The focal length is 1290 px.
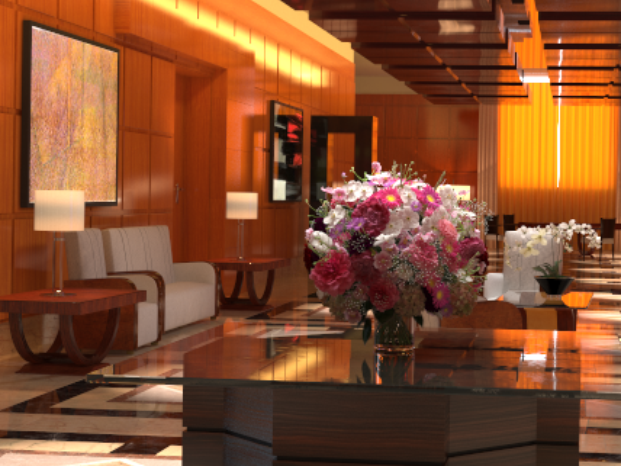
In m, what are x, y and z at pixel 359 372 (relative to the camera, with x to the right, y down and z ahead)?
(0.15, 0.42, 3.91)

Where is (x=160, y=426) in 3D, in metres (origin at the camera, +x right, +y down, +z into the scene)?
(-0.81, 1.05, 7.14)

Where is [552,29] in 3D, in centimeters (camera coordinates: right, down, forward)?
(288, -243, 1512)

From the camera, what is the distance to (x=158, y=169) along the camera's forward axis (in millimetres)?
13512

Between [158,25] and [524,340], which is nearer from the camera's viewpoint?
[524,340]

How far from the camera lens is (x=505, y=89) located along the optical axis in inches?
937

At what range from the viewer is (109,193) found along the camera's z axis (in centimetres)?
1197

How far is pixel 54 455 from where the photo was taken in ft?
20.9

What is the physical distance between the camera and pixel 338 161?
23.8m

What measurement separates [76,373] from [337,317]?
5.04 meters

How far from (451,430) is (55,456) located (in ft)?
9.68

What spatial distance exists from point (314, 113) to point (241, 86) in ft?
17.3

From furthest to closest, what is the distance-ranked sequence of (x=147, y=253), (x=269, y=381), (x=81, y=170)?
(x=147, y=253), (x=81, y=170), (x=269, y=381)

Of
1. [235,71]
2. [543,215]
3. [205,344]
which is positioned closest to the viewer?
[205,344]

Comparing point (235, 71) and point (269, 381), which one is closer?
point (269, 381)

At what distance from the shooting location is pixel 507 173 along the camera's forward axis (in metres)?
31.0

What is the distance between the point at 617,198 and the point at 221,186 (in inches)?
673

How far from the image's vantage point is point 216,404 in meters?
4.34

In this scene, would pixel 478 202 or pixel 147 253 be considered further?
pixel 478 202

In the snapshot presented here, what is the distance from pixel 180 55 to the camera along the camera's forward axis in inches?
554

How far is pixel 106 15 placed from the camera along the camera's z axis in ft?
39.2

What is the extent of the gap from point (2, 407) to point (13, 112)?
122 inches

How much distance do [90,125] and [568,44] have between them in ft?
26.1
